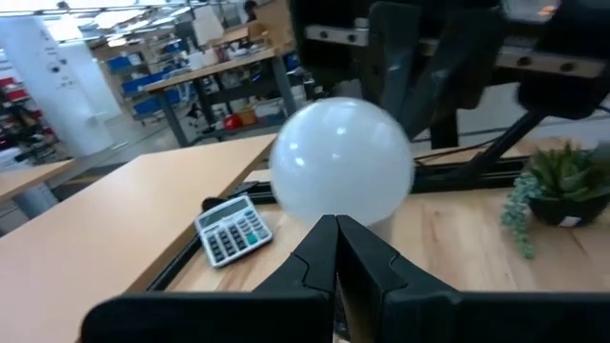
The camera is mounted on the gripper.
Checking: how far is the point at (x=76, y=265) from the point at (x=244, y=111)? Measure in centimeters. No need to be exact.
255cm
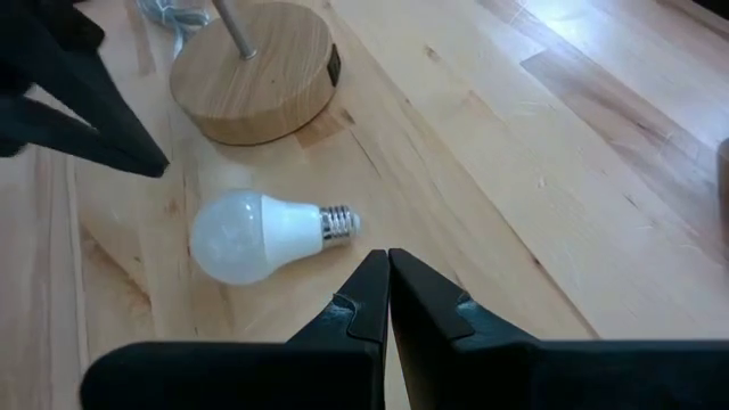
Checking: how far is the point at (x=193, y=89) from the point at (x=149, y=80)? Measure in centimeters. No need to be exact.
11cm
